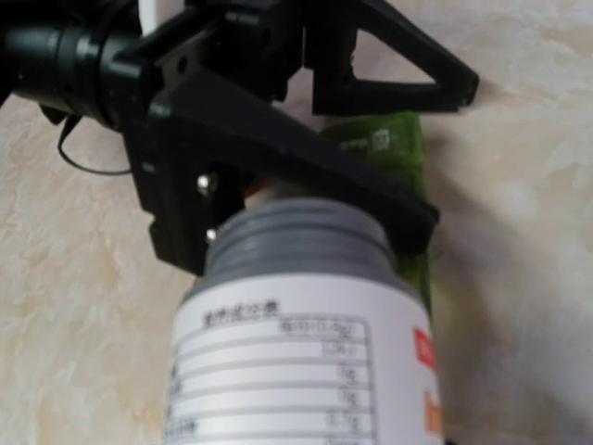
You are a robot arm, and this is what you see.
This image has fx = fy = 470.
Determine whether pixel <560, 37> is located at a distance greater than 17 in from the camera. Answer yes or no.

no

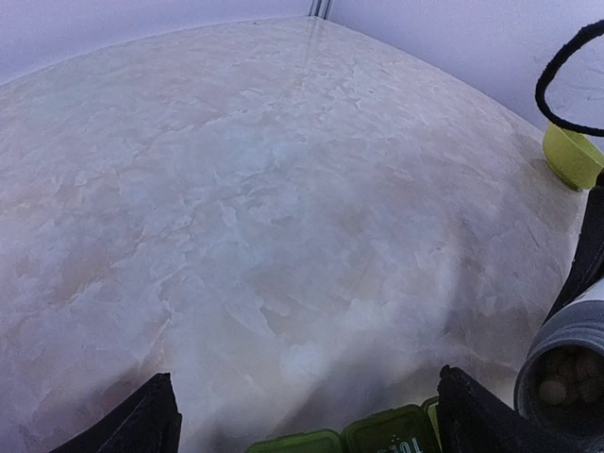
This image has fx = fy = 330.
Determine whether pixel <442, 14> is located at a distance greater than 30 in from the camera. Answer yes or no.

no

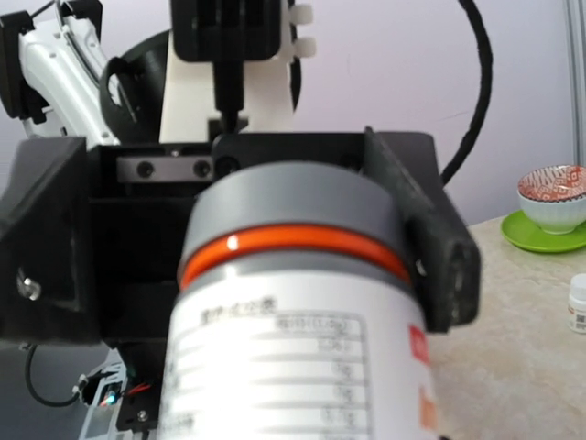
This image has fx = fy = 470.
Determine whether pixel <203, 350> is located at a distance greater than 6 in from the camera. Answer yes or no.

no

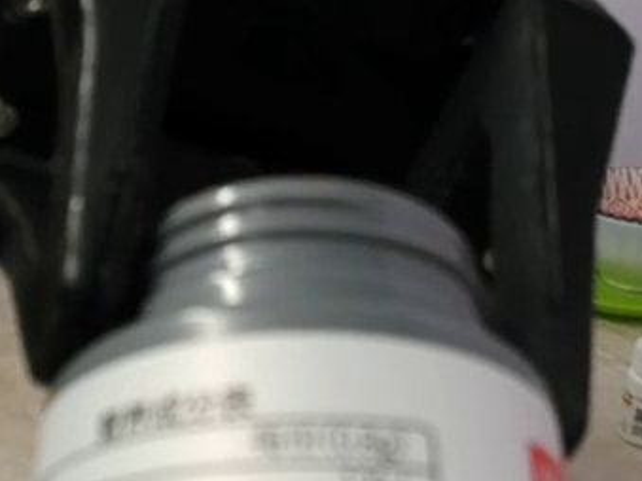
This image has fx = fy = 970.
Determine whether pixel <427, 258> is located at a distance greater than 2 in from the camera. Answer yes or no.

yes

